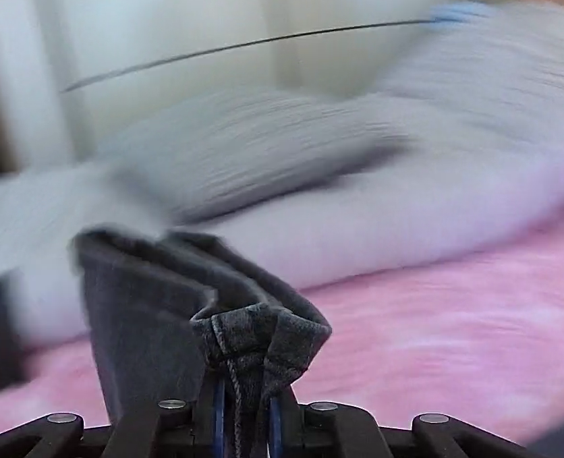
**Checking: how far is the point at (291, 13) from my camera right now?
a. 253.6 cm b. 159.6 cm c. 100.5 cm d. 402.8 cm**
b.

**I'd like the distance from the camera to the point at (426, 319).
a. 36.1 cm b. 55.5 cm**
b.

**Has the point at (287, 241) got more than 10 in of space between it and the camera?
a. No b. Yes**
b.

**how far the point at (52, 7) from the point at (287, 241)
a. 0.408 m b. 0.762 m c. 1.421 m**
c.

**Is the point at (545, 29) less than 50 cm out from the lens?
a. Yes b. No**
b.

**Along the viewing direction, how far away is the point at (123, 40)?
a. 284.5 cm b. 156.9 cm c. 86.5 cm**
b.

